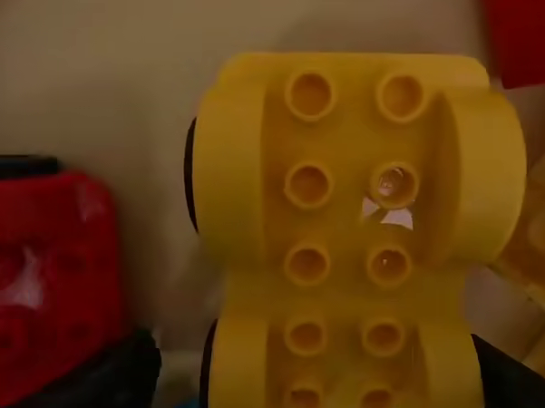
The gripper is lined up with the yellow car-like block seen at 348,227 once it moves 1.0cm right and 4.1cm up.
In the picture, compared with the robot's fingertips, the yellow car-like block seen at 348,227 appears higher.
